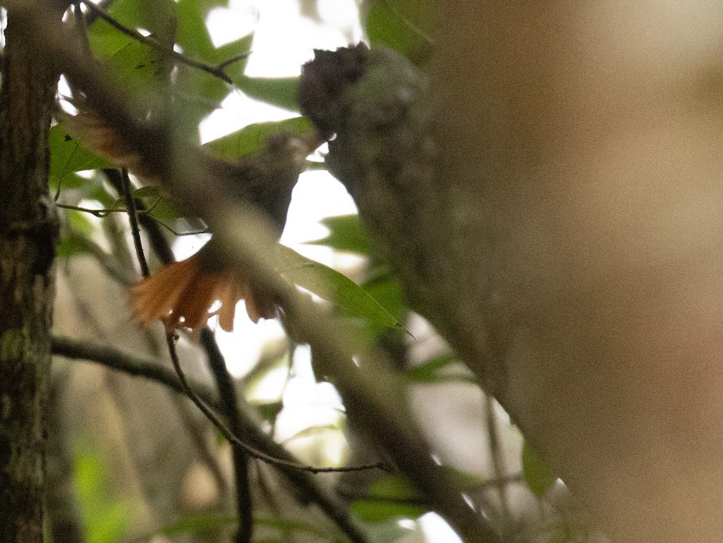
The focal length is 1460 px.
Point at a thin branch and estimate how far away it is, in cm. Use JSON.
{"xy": [236, 439], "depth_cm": 111.1}
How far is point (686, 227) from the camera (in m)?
0.752
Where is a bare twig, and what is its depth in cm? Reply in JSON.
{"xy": [134, 222], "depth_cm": 101.8}
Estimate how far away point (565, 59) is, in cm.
79.7
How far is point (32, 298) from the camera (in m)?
0.941
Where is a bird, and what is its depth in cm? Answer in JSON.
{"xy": [210, 262], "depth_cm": 117.0}
